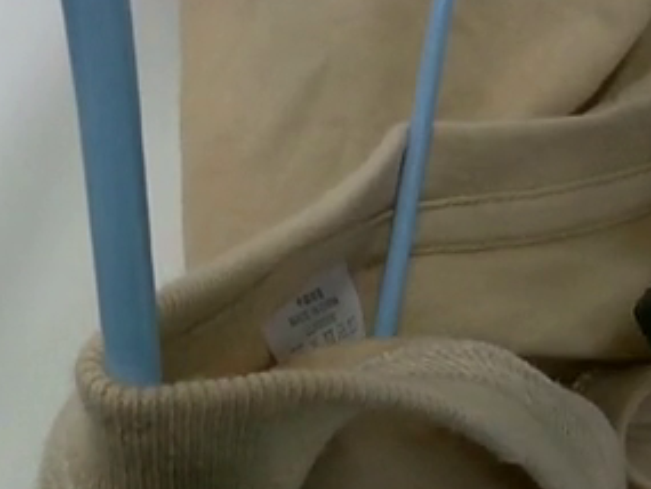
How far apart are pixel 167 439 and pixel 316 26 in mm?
185

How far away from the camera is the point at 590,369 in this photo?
19.1 cm

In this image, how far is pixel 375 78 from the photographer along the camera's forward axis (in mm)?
241

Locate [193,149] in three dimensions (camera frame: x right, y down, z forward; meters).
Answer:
(-0.040, -0.028, 0.270)

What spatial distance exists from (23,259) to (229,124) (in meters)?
0.124

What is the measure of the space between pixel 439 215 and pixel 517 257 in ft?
0.069

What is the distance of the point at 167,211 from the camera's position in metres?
0.325

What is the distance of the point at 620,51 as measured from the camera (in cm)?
22.7

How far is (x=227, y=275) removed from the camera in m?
0.124

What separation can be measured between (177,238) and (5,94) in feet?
0.310

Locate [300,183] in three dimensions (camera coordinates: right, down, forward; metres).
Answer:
(-0.007, -0.016, 0.248)

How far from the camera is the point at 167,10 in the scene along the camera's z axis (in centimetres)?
33.3

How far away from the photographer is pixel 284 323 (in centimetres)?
13.7

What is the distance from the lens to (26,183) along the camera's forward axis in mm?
342

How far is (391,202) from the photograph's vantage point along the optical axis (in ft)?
0.523

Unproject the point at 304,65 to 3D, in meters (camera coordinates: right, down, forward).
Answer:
(-0.006, -0.048, 0.250)
